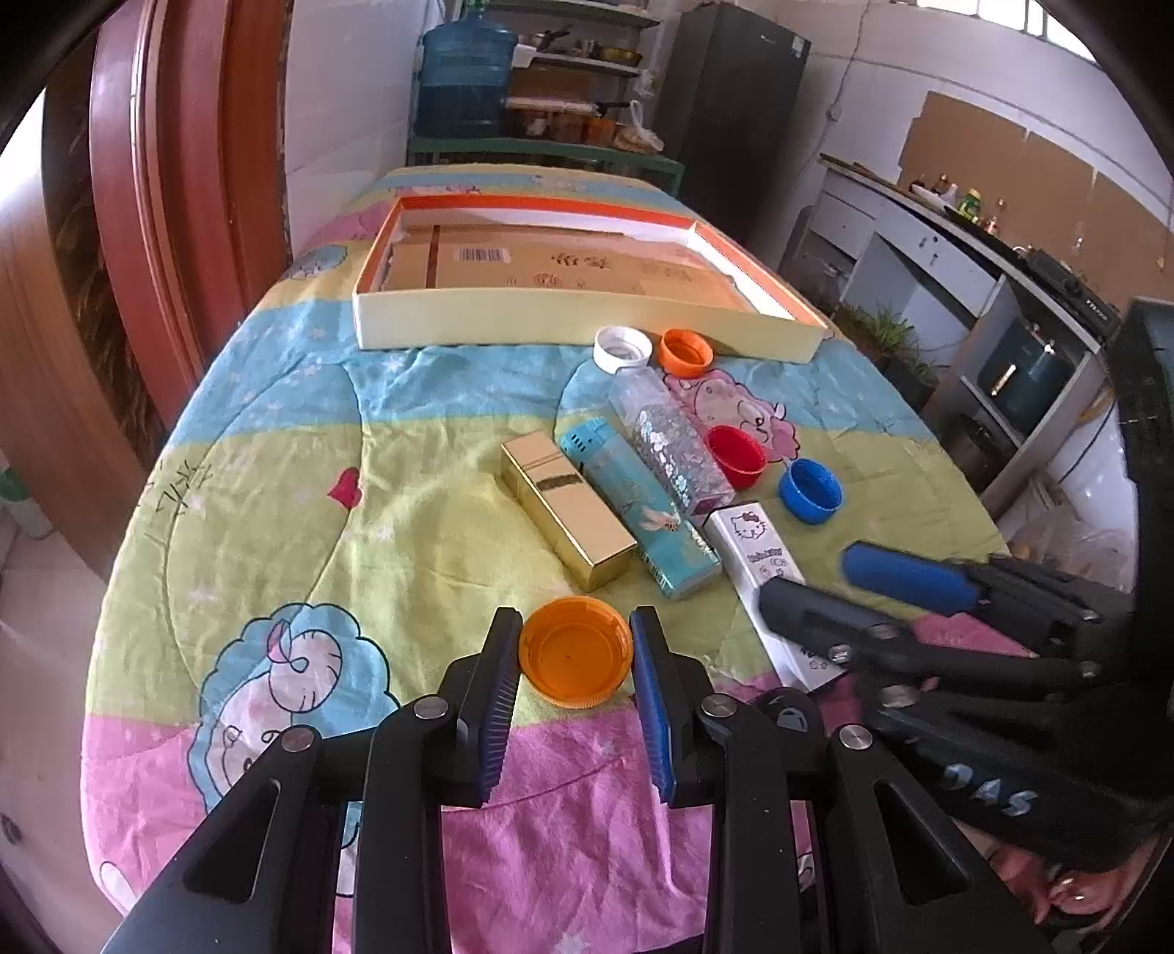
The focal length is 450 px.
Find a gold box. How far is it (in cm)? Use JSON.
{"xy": [567, 508], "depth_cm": 15.1}
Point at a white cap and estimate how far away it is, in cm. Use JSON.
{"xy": [623, 347], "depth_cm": 24.3}
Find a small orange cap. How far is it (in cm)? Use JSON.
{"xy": [685, 351], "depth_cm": 25.3}
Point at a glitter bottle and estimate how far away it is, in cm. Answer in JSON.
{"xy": [669, 449], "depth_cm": 17.7}
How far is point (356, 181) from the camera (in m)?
0.465
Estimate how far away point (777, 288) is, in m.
0.312
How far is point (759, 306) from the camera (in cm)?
33.4
